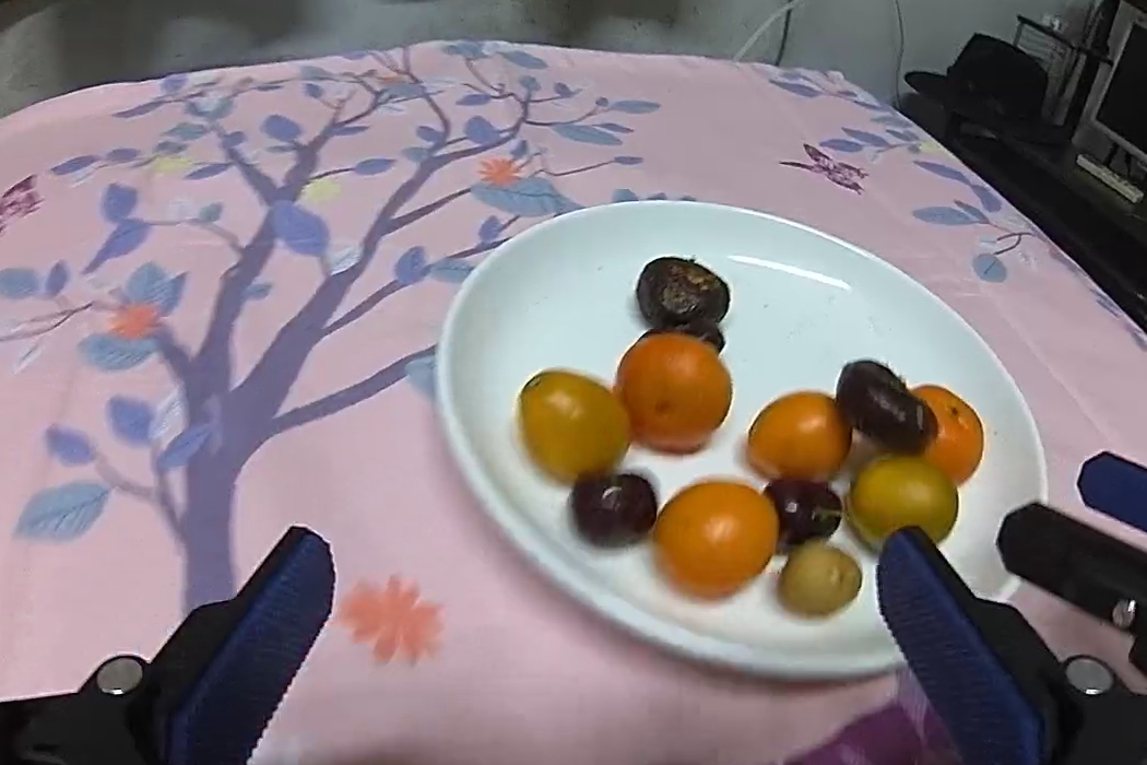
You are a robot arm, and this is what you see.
Hey, how wide's the dark round fruit at (610, 505)?
A: 0.2 inches B: 0.3 inches C: 1.1 inches D: 0.6 inches
=> C
Which is the far one, the dark purple fruit at (676, 293) or the dark round fruit at (610, 505)?
A: the dark round fruit B: the dark purple fruit
=> B
distance from camera to the white plate?
A: 11.9 inches B: 7.0 inches C: 2.4 inches D: 4.1 inches
=> A
